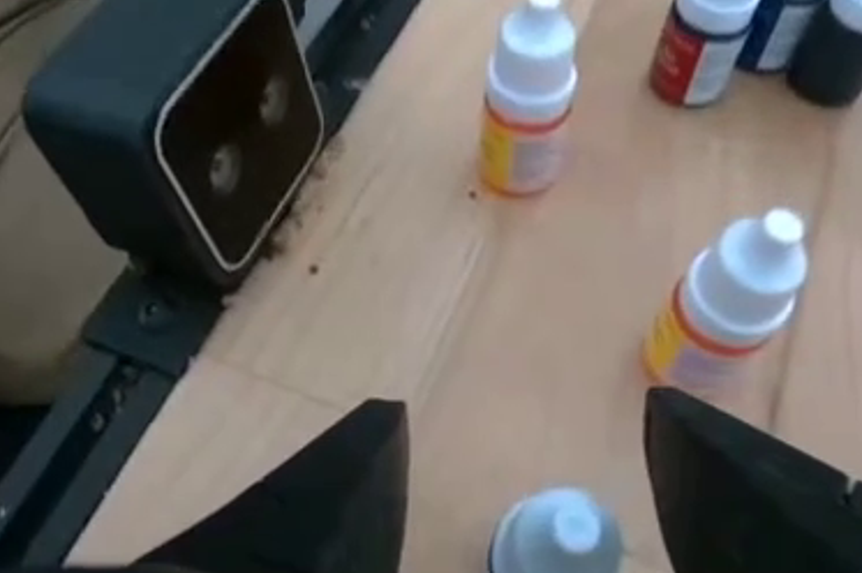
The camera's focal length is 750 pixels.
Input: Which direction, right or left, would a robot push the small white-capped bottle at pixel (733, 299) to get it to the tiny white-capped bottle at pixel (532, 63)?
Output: left
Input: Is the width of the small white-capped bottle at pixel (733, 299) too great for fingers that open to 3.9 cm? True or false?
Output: false
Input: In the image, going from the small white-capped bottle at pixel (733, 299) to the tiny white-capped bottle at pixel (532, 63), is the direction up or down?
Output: up
